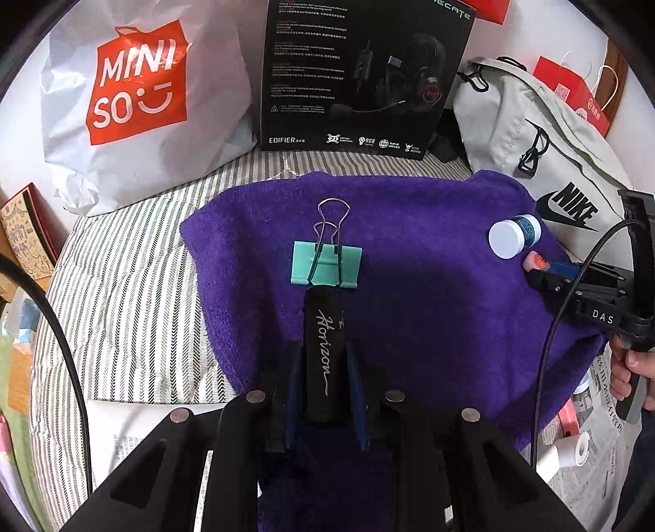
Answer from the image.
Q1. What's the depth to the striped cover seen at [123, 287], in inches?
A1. Estimated at 5.7 in.

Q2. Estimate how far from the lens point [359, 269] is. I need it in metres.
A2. Its depth is about 0.168 m.

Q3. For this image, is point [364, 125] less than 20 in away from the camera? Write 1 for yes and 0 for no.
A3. 1

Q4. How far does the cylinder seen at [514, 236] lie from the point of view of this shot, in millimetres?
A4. The camera is 176 mm from the cylinder seen at [514, 236].

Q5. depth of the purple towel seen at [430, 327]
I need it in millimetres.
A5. It's 151 mm away.

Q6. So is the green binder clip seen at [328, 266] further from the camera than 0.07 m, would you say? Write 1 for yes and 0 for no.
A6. 1

